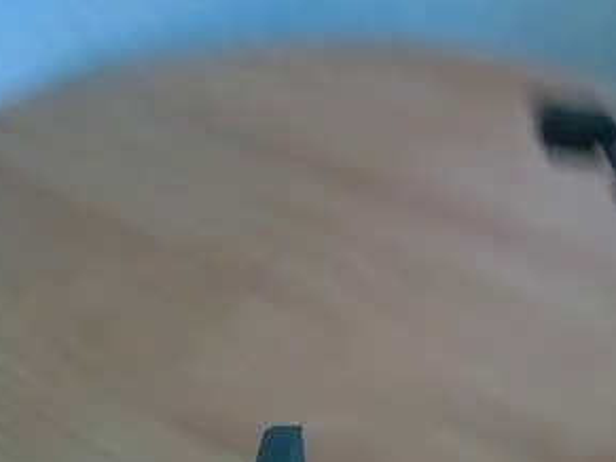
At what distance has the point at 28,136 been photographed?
505mm

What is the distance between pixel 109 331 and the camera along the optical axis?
0.391m

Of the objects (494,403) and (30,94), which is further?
(30,94)

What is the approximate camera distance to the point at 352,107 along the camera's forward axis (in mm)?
497

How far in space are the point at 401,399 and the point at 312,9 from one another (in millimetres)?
404

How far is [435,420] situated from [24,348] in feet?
0.613

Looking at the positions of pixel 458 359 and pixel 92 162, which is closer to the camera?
pixel 458 359

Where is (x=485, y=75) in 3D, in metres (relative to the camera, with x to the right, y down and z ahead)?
(0.111, -0.097, 0.508)

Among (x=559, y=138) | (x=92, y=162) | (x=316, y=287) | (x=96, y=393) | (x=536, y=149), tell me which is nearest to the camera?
(x=559, y=138)

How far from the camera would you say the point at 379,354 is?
0.365 metres

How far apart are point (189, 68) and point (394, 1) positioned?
253 mm

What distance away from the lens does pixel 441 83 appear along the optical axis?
50.5 cm

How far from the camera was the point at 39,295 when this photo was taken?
1.355ft

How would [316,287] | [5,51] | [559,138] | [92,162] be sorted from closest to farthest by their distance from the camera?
[559,138], [316,287], [92,162], [5,51]

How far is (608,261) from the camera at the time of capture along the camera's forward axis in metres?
0.388

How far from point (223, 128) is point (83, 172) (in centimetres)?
8.1

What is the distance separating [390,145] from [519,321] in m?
0.141

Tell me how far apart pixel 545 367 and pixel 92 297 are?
0.213 metres

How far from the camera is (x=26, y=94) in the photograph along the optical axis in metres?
0.537

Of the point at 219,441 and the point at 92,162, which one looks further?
the point at 92,162

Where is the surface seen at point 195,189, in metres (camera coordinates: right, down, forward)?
(-0.059, -0.022, 0.458)

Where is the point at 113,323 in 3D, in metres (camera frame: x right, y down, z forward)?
(-0.088, 0.042, 0.395)

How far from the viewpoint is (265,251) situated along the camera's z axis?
1.373 ft
